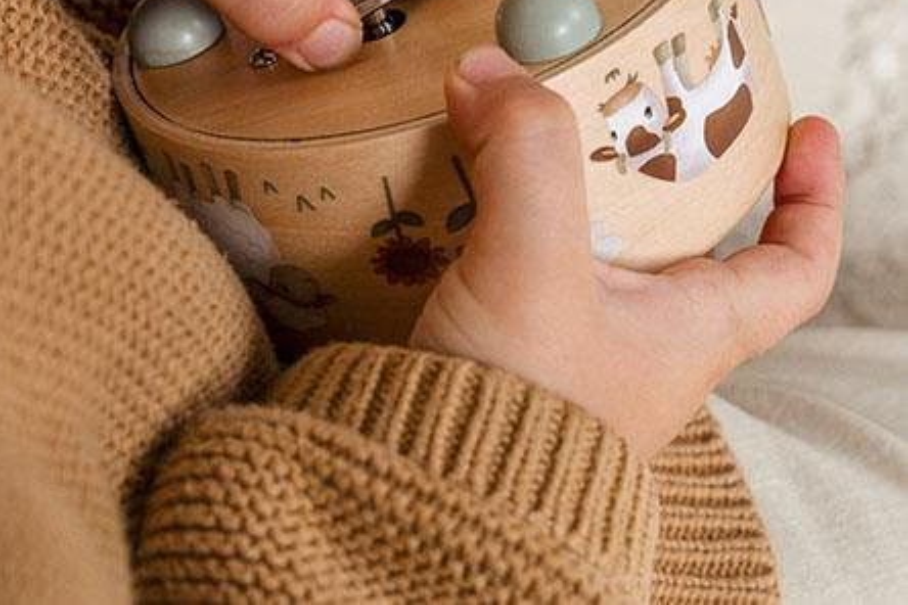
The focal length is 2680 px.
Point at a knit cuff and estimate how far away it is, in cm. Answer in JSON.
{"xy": [489, 442], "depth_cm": 40.0}
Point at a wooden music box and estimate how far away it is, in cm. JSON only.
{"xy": [379, 121], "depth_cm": 42.0}
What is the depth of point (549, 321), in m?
0.412
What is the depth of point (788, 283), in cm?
46.1
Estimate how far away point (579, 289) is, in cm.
41.4
